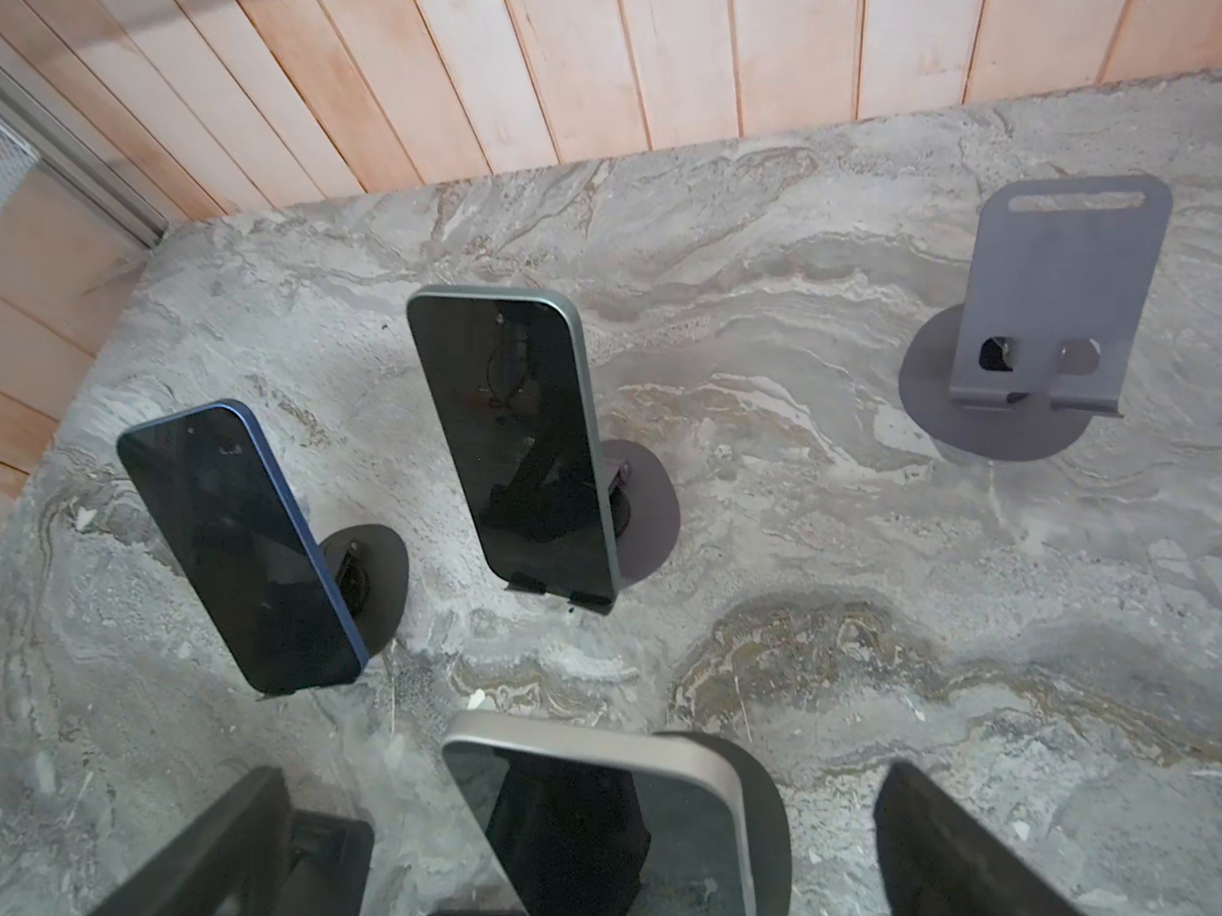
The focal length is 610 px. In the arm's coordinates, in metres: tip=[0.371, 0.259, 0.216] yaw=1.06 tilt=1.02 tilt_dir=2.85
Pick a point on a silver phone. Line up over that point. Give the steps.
Silver phone: at (606, 815)
Spot straight below the gripper: (655, 809)
Error right in the picture ≈ -0.014 m
Error up in the picture ≈ -0.001 m
Picture right, in the arm's axes = (cos(yaw), sin(yaw)) = (cos(1.06), sin(1.06)) = (0.489, 0.872)
Picture up, in the arm's axes = (-sin(yaw), cos(yaw)) = (-0.872, 0.489)
Move = error right × picture right + error up × picture up = -0.014 × (0.489, 0.872) + (-0.001) × (-0.872, 0.489) = (-0.006, -0.013) m
Goal = tip + move = (0.371, 0.259) + (-0.006, -0.013) = (0.365, 0.246) m
Distance to move = √((-0.006)² + (-0.013)²) = 0.014 m
Lined up before moving (within 0.02 m)? 0.014 < 0.02, so yes
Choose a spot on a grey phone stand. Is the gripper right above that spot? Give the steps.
Grey phone stand: at (1016, 362)
Spot straight below the gripper: (655, 809)
Error right in the picture ≈ 0.136 m
Error up in the picture ≈ 0.153 m
Picture right, in the arm's axes = (cos(yaw), sin(yaw)) = (cos(1.06), sin(1.06)) = (0.489, 0.872)
Picture up, in the arm's axes = (-sin(yaw), cos(yaw)) = (-0.872, 0.489)
Move = error right × picture right + error up × picture up = 0.136 × (0.489, 0.872) + 0.153 × (-0.872, 0.489) = (-0.067, 0.193) m
Goal = tip + move = (0.371, 0.259) + (-0.067, 0.193) = (0.304, 0.452) m
Distance to move = √((-0.067)² + 0.193²) = 0.204 m
Lined up (within 0.02 m)? 0.204 ≥ 0.02, so no
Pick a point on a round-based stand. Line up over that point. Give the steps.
Round-based stand: at (365, 555)
Spot straight below the gripper: (655, 809)
Error right in the picture ≈ -0.216 m
Error up in the picture ≈ 0.134 m
Picture right, in the arm's axes = (cos(yaw), sin(yaw)) = (cos(1.06), sin(1.06)) = (0.489, 0.872)
Picture up, in the arm's axes = (-sin(yaw), cos(yaw)) = (-0.872, 0.489)
Move = error right × picture right + error up × picture up = -0.216 × (0.489, 0.872) + 0.134 × (-0.872, 0.489) = (-0.222, -0.123) m
Goal = tip + move = (0.371, 0.259) + (-0.222, -0.123) = (0.149, 0.136) m
Distance to move = √((-0.222)² + (-0.123)²) = 0.254 m
Lined up before moving (within 0.02 m)? 0.254 ≥ 0.02, so no
